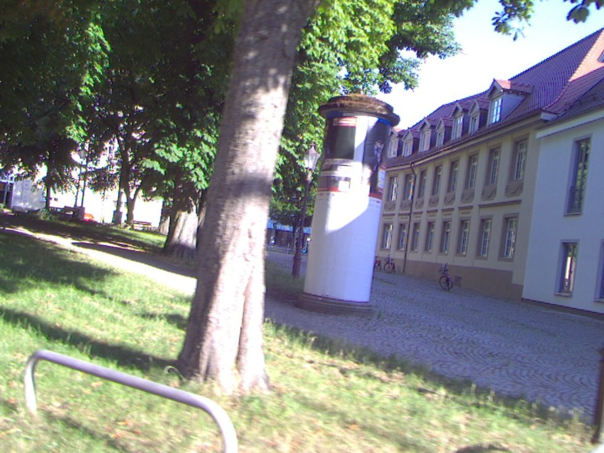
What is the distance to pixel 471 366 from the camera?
853 cm

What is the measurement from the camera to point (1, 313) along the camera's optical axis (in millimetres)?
7174

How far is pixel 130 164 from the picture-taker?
3531 centimetres

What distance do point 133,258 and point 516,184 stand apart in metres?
17.9

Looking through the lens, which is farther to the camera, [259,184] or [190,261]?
[190,261]

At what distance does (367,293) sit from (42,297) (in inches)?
242

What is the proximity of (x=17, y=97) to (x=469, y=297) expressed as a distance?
66.6 ft

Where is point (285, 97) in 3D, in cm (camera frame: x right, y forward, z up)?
(-12, 477, 94)

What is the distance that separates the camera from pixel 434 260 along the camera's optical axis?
3640 cm

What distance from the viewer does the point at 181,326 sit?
815cm

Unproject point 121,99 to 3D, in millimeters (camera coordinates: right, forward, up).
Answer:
(-9924, 34800, 6703)

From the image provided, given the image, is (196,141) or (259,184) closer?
(259,184)

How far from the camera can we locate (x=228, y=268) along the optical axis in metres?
4.62

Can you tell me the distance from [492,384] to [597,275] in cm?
1561

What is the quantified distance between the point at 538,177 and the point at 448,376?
20268mm

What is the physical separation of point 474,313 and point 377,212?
6841 mm

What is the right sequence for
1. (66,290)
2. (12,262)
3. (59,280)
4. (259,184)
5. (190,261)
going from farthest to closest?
(190,261)
(12,262)
(59,280)
(66,290)
(259,184)

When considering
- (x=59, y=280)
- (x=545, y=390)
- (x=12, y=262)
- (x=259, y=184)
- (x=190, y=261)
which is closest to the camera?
(x=259, y=184)

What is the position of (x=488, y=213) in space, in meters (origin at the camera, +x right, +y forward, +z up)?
(9.03, 30.00, 0.61)

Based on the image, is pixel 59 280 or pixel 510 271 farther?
pixel 510 271

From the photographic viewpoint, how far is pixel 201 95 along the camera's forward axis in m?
14.4

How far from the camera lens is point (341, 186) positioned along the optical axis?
39.9 feet

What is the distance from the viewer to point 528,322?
1736 cm
